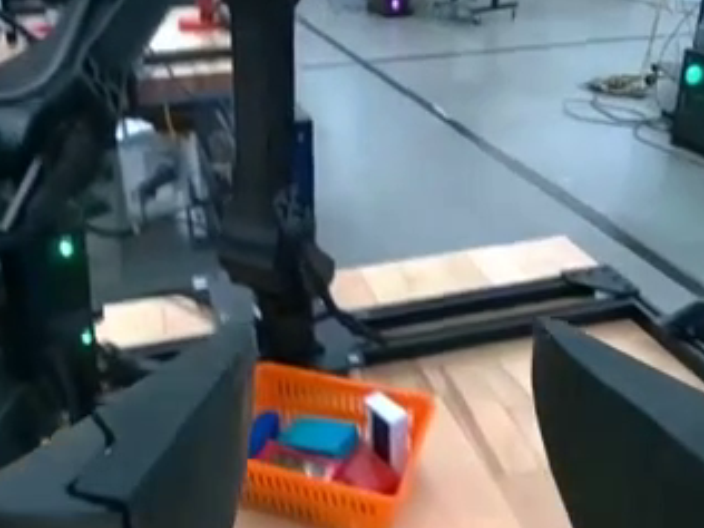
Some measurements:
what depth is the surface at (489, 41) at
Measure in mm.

5539 mm

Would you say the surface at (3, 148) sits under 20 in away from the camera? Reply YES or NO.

YES

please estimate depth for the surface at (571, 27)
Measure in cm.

564.8 cm

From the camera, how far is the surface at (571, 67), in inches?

193.9 in

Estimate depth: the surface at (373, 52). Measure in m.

5.325 m

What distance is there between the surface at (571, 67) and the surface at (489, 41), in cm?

84.7 cm

